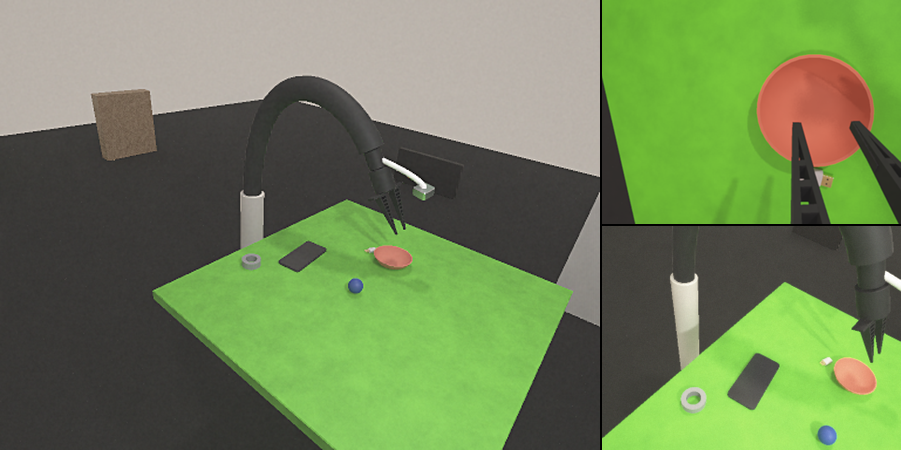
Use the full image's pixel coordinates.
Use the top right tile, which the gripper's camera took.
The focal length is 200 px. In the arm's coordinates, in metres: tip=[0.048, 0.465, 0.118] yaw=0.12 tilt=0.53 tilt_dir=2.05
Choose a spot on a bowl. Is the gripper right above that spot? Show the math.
Bowl: at (816, 105)
Where the gripper would land: (811, 98)
Offset right in the picture ~ 0.004 m
Offset up in the picture ~ -0.008 m
Picture right, in the arm's axes = (cos(yaw), sin(yaw)) = (cos(0.12), sin(0.12)) = (0.993, 0.120)
Picture up, in the arm's axes = (-sin(yaw), cos(yaw)) = (-0.120, 0.993)
Move = offset right * picture right + offset up * picture up = 0.004 * (0.993, 0.120) + (-0.008) * (-0.120, 0.993) = (0.005, -0.007) m
Target = tip + move = (0.048, 0.465) + (0.005, -0.007) = (0.053, 0.458) m
Distance to move = sqrt(0.005**2 + (-0.007)**2) = 0.009 m
Lined up (within 0.02 m)? 0.009 < 0.02, so yes
